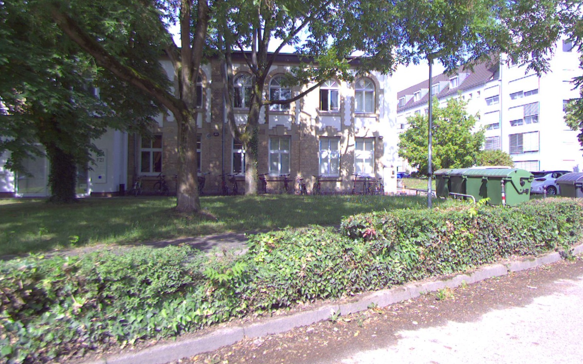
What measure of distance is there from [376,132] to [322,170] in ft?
12.8

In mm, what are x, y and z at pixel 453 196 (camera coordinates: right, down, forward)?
(6375, 566, 15175)

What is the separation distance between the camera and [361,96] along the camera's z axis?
77.7 ft

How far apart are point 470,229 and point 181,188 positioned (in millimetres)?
19031

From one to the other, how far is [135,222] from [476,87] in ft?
174

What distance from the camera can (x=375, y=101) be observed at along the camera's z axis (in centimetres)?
2376

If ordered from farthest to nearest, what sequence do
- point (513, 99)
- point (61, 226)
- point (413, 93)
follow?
point (413, 93), point (513, 99), point (61, 226)

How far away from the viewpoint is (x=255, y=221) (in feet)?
27.7

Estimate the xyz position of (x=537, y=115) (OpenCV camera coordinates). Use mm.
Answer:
(27054, -7070, 41394)

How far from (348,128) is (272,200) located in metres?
10.8

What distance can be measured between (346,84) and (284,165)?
5.96 metres

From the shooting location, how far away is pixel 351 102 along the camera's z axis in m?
23.0

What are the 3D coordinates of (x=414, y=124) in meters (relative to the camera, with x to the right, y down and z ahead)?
(12.66, -5.62, 39.37)

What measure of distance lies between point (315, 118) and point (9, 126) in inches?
606

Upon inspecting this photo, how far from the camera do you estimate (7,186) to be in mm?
19568

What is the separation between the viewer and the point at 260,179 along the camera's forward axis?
16.8 metres

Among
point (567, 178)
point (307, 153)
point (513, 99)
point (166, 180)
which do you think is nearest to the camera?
point (567, 178)

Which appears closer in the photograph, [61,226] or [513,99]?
[61,226]

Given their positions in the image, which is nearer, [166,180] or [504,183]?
[504,183]

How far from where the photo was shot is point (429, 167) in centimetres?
3835

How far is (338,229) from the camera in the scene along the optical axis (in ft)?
25.5

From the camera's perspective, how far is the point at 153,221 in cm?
836

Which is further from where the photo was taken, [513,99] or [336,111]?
[513,99]
